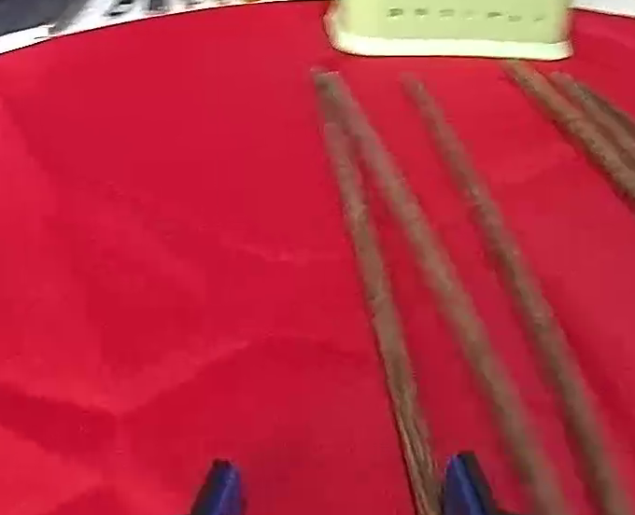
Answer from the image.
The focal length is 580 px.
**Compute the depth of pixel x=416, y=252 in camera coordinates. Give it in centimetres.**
19.0 centimetres

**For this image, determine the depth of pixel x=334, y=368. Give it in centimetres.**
15.8 centimetres

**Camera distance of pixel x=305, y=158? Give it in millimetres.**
234 millimetres

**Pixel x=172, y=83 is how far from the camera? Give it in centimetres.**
29.3 centimetres

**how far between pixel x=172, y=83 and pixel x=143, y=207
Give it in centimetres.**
10.8 centimetres

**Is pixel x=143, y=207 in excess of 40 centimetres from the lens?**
No

